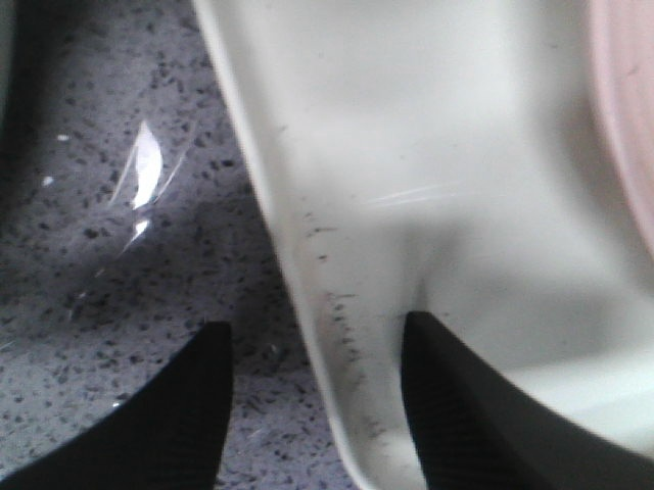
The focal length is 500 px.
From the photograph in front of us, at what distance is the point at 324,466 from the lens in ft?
0.45

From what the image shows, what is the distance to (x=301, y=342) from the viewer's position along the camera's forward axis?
5.02 inches

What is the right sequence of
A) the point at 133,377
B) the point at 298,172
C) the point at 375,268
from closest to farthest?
the point at 375,268 → the point at 298,172 → the point at 133,377

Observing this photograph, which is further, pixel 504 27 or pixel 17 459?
pixel 17 459

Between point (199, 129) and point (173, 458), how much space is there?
0.234ft

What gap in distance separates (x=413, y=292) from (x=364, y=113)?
45 mm

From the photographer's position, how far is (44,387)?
0.430 feet

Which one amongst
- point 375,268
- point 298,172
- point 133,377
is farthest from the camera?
point 133,377

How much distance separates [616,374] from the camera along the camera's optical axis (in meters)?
0.12

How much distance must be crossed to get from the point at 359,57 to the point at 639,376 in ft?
0.34

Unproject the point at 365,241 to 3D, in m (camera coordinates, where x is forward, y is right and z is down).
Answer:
(0.087, 0.009, 0.003)

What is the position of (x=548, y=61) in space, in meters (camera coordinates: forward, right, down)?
(0.110, 0.050, -0.035)

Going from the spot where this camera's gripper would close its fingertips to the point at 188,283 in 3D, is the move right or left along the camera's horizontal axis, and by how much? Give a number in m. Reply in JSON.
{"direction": "left", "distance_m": 0.032}

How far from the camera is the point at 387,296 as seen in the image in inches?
4.88

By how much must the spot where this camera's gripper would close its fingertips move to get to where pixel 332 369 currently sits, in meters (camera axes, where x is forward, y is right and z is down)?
(0.008, 0.004, 0.007)

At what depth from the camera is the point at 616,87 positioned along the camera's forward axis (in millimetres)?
102

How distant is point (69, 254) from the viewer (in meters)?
0.12

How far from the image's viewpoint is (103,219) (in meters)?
0.12

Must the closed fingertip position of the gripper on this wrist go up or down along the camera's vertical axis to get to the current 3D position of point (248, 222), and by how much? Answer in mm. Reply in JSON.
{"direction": "up", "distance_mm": 30}

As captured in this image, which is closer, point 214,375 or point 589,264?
point 214,375

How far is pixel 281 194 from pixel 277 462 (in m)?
0.07

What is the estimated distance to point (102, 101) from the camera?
116 millimetres

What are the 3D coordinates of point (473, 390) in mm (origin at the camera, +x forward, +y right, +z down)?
(84, 26, 28)

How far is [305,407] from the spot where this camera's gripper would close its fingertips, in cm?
2.2

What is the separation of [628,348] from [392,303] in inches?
2.30

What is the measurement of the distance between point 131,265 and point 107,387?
3.4 cm

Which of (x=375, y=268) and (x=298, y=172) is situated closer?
(x=375, y=268)
